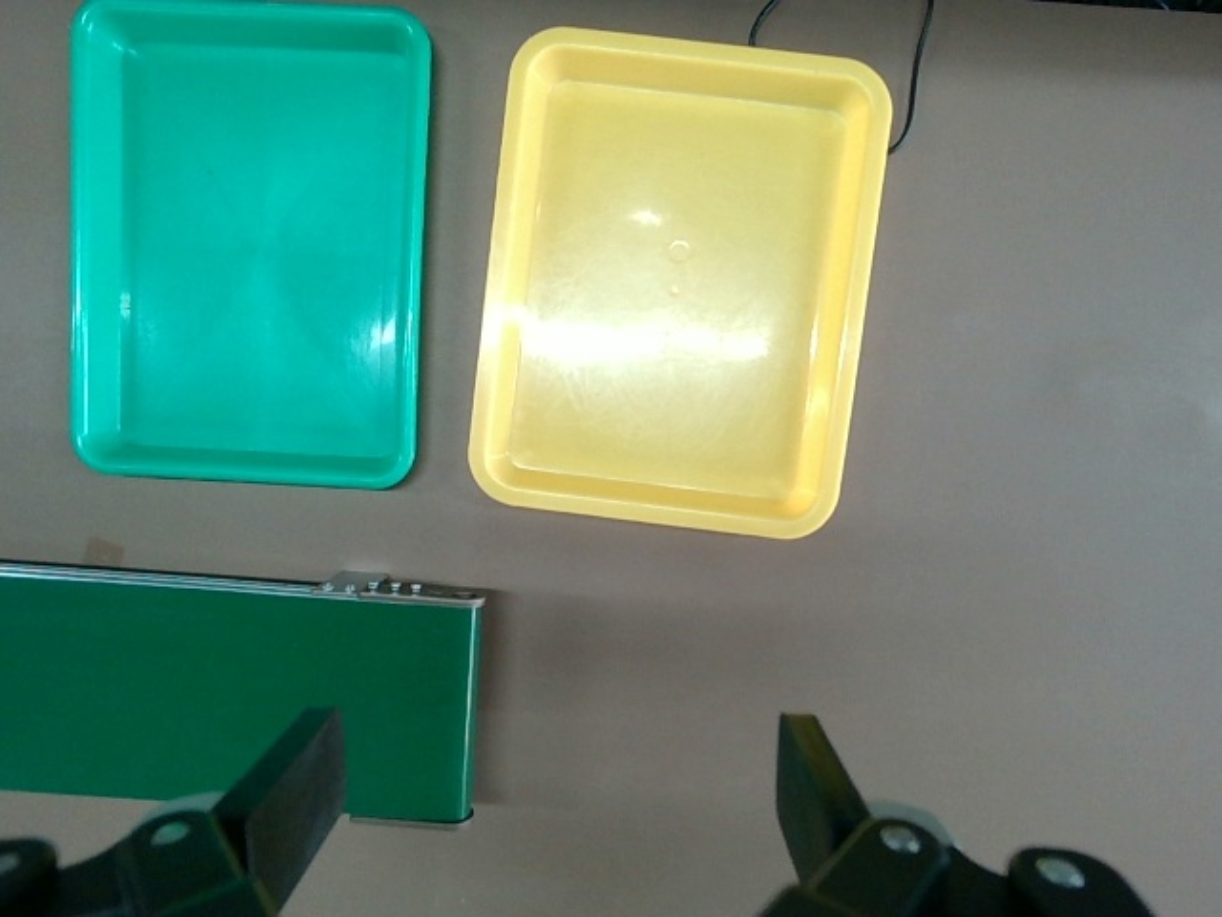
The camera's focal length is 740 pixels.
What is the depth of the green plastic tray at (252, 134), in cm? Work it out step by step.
True size ~ 25.2 cm
Opposite edges: (73, 235), (420, 249)
Size in pixels = sqrt((420 - 73)**2 + (249 - 235)**2) = 347 px
Depth = focal length * true size / size in pixels = 740 * 25.2 / 347 = 53.7 cm
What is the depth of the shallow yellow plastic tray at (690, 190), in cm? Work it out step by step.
True size ~ 33.1 cm
Opposite edges: (650, 520), (706, 44)
Size in pixels = sqrt((706 - 650)**2 + (520 - 44)**2) = 479 px
Depth = focal length * true size / size in pixels = 740 * 33.1 / 479 = 51.1 cm
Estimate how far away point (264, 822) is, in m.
0.116
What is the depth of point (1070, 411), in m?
0.543
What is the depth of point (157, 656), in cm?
49.3
